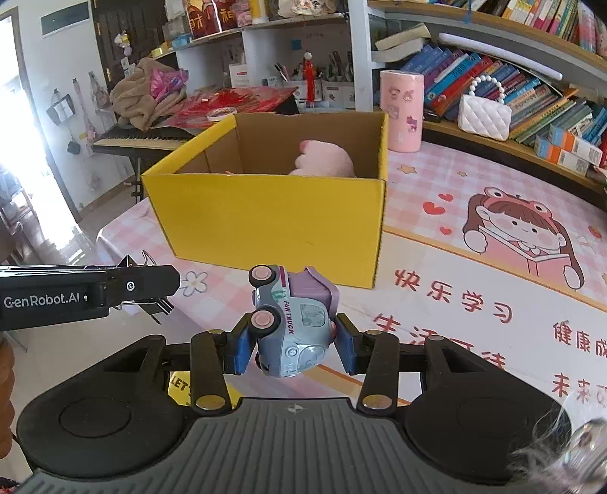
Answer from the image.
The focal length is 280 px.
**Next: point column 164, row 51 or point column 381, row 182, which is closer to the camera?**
point column 381, row 182

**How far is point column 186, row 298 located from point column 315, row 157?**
9.2 in

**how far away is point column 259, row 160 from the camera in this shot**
17.6 in

